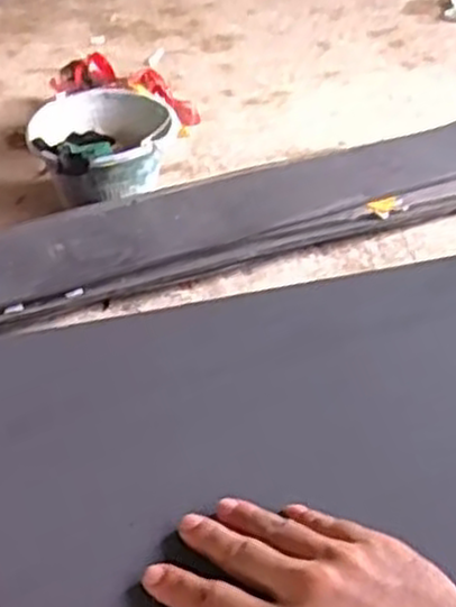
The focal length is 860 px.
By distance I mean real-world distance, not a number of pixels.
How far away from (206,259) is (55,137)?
0.357 metres

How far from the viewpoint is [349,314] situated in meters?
0.640

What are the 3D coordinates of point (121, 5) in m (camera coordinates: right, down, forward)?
(-0.257, -0.724, 2.054)

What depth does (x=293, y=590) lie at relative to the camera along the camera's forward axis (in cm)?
41.0

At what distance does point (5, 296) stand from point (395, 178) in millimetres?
689

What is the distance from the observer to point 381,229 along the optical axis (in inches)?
55.93

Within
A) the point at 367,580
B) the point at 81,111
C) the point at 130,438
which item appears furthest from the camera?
the point at 81,111

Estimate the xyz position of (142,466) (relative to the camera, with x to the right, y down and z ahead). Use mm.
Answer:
(-57, 107, 567)

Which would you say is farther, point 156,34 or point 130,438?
point 156,34

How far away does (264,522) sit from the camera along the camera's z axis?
466 mm

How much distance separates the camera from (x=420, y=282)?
64.2cm

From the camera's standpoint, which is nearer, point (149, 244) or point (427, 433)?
point (427, 433)

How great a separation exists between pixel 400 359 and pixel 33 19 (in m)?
1.615

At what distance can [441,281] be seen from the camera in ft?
2.107

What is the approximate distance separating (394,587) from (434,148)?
1.207 meters

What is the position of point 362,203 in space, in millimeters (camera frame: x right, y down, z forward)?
(215, -162, 1404)

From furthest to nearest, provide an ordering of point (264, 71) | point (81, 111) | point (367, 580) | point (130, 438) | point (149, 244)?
1. point (264, 71)
2. point (81, 111)
3. point (149, 244)
4. point (130, 438)
5. point (367, 580)

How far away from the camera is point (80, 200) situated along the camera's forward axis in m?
1.359

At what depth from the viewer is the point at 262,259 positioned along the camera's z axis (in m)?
1.356

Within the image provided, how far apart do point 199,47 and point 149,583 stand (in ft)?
5.445

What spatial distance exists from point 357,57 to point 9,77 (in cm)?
74.9

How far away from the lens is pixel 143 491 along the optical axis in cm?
55.2

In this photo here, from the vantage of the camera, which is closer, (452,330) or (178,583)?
(178,583)
